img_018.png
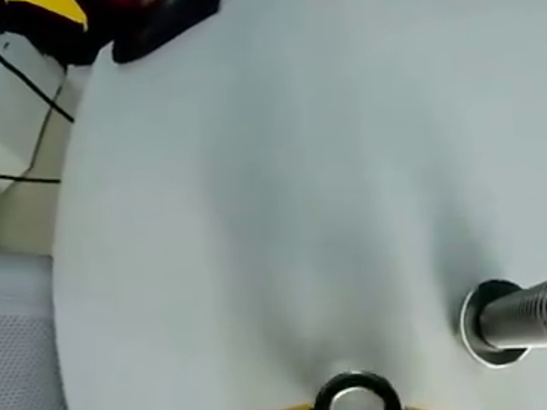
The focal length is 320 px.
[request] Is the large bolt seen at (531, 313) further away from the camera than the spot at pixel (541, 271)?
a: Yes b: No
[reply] b
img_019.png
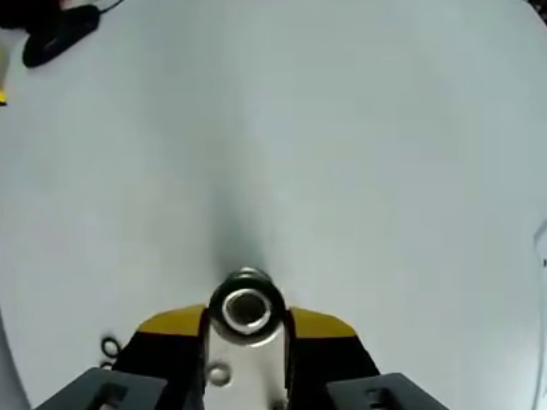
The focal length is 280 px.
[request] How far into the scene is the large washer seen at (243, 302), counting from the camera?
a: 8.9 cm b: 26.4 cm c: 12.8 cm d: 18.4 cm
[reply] c
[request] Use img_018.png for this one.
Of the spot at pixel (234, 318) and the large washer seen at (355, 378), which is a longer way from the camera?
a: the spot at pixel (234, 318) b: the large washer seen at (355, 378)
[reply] a
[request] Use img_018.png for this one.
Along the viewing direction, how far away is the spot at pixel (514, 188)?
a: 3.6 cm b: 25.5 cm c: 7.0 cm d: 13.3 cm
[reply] d
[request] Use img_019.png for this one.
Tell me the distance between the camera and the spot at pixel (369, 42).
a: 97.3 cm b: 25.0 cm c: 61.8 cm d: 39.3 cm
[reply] b
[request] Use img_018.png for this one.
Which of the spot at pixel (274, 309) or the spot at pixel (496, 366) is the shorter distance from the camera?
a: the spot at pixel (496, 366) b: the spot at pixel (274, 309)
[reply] a
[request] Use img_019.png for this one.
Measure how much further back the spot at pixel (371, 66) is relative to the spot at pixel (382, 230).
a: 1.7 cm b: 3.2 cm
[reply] b
